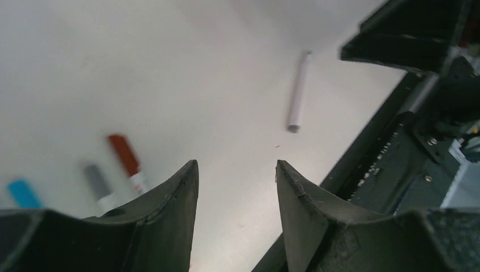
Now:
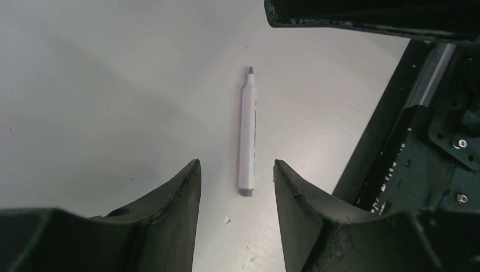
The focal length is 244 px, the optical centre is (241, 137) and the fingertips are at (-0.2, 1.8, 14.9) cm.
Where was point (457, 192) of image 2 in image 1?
[425, 174]
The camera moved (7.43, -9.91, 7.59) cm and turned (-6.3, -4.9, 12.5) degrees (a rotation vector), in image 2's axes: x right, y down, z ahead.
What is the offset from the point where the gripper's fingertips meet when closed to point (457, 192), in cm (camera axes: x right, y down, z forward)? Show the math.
Same point in image 1: (425, 174)
Lens distortion: small
Corrected for the turn = (425, 174) rotated by (6.3, 4.9, -12.5) degrees = (461, 103)
Disparity in y = 103 − 192 = -89 px
Pixels from centre = 103 − 137 = -34 px
Depth = (focal length × move down − pixels from centre × move ahead) ÷ disparity = (244 × (-9.91) − (-34) × 7.59) ÷ (-89) = (-2418.04 − (-258.06)) ÷ (-89) = -2159.98 ÷ (-89) = 24.3 cm
Right of the camera ≈ 21.8 cm
Down from the camera ≈ 5.6 cm
Offset = (right, down, depth) − fingertips = (21.8, 5.6, 24.3) − (-0.2, 1.8, 14.9) = (22.0, 3.8, 9.4) cm
If I closed now, would that point be between the fingertips? no
